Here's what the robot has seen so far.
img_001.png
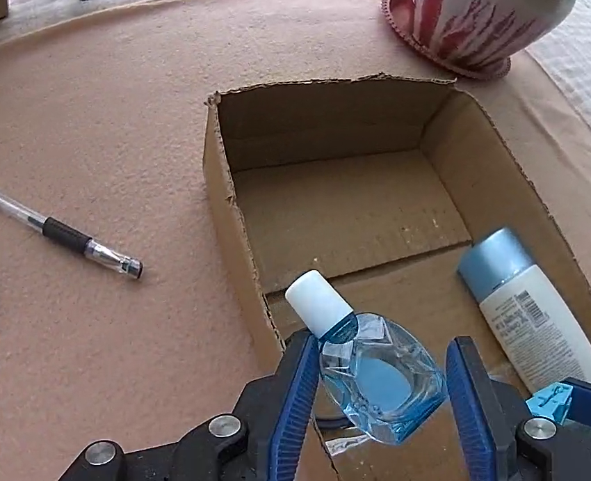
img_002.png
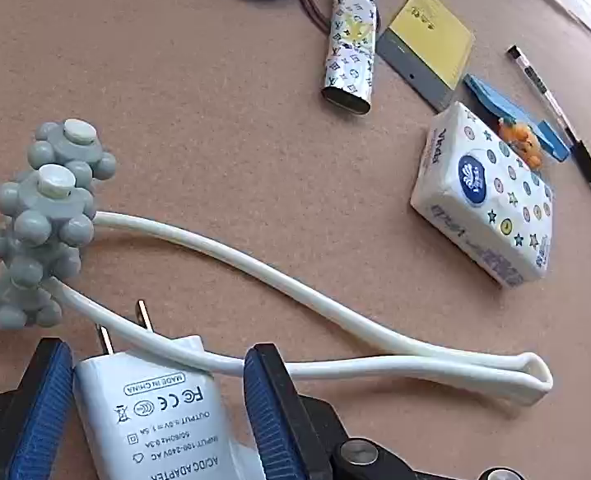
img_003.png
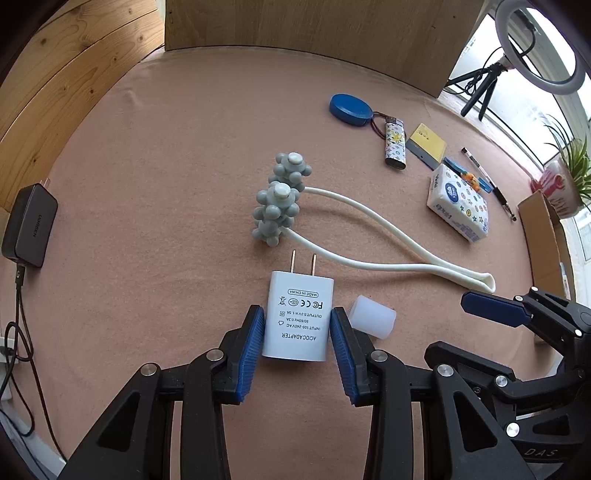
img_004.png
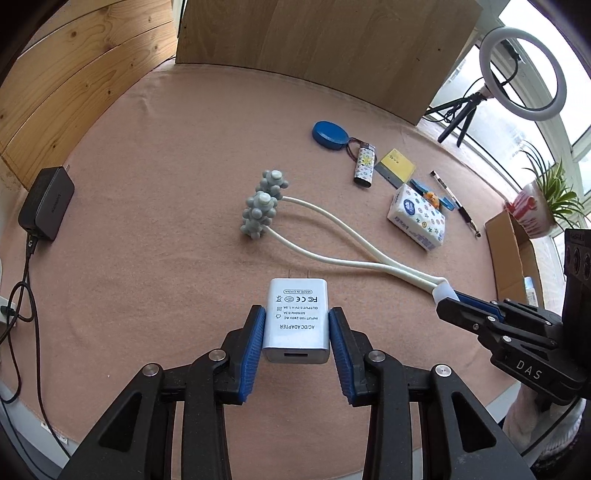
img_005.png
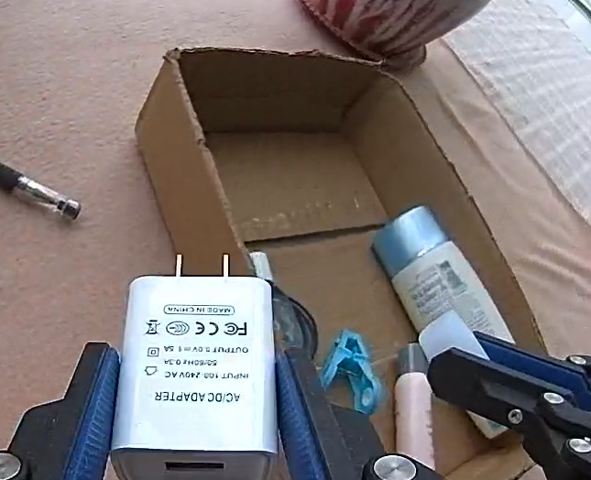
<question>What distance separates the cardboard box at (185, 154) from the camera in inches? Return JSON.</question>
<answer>{"answer_in": 10.2}</answer>
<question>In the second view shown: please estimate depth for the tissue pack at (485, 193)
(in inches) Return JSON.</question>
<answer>{"answer_in": 8.0}</answer>
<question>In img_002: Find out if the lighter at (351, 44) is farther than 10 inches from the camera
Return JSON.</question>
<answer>{"answer": false}</answer>
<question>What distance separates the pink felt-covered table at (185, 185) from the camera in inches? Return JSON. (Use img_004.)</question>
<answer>{"answer_in": 7.5}</answer>
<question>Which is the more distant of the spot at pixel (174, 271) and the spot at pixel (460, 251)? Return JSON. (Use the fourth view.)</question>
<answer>{"answer": "spot at pixel (460, 251)"}</answer>
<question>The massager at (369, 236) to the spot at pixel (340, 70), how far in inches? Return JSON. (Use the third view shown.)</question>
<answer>{"answer_in": 11.7}</answer>
